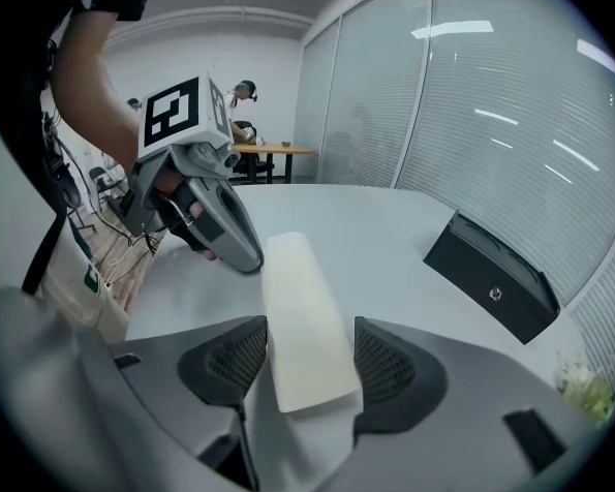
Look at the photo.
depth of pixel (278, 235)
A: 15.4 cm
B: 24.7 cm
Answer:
B: 24.7 cm
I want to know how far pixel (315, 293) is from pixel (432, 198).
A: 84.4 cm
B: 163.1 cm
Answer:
A: 84.4 cm
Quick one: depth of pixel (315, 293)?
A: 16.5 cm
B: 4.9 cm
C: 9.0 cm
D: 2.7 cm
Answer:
A: 16.5 cm
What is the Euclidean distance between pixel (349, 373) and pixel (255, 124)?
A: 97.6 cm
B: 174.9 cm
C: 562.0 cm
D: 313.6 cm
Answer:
D: 313.6 cm
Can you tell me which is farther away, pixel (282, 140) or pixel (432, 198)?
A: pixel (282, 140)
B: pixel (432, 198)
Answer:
A: pixel (282, 140)
